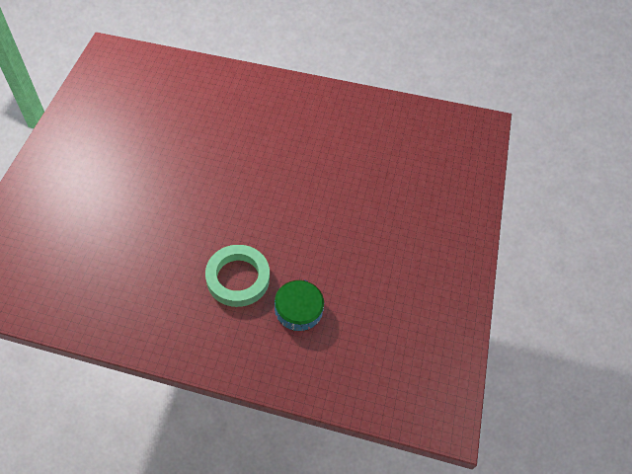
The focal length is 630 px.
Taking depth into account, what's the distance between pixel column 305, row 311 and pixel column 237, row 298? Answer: approximately 12.1 centimeters
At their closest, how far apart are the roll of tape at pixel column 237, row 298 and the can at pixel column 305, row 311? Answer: approximately 2.5 centimeters
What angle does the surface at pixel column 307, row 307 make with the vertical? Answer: approximately 90 deg
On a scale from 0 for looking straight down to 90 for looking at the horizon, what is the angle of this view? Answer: approximately 33 deg
